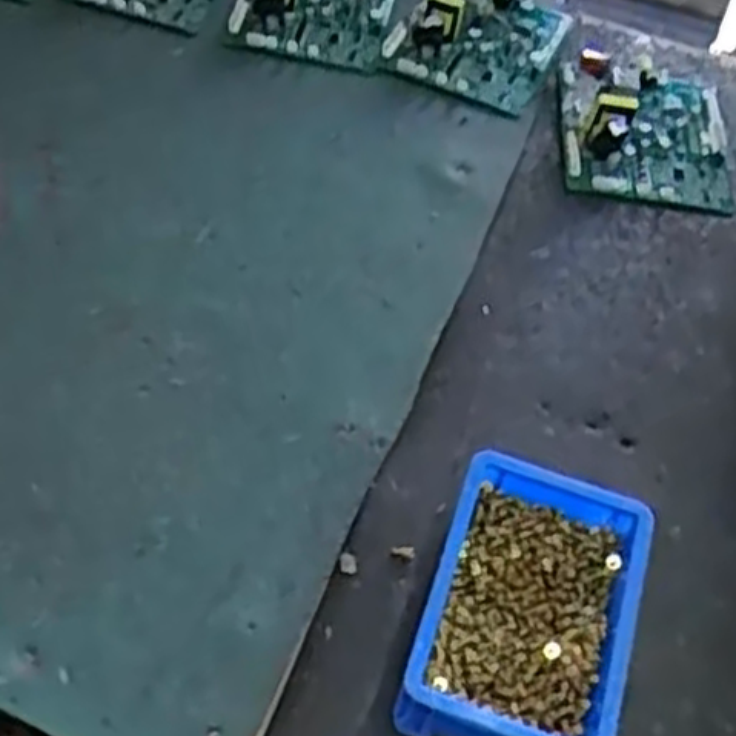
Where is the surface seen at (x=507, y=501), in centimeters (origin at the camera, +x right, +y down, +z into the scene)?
(7.5, 7.2, 60.0)

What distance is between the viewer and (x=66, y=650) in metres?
0.56

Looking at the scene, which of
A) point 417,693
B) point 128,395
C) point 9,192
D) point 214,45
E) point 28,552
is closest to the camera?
point 417,693

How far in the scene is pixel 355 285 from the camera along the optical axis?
746mm

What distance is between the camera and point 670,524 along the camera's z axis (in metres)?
0.66

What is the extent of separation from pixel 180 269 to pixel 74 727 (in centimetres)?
31.3

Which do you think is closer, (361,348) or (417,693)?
(417,693)

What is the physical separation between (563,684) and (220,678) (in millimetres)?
172

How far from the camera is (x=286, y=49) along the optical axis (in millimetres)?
883

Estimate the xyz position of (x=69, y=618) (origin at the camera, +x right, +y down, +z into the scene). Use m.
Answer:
(-0.158, 0.132, 0.568)

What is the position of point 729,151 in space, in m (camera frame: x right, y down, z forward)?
(0.288, -0.174, 0.906)

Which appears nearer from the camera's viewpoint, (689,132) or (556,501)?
(556,501)

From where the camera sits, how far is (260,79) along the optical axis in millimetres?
864

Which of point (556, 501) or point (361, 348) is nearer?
point (556, 501)

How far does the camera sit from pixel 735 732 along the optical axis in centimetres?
58.1

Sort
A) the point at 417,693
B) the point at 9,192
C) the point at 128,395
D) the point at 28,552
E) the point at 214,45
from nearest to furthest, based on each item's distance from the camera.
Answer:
the point at 417,693 → the point at 28,552 → the point at 128,395 → the point at 9,192 → the point at 214,45

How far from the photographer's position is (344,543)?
2.022 feet

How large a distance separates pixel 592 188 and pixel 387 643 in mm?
416

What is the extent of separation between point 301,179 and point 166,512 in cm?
30.3

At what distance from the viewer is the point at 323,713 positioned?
1.819 ft

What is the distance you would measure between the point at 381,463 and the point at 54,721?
0.779ft

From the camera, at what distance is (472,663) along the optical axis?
1.811 ft

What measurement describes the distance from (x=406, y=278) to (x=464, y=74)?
0.23 m
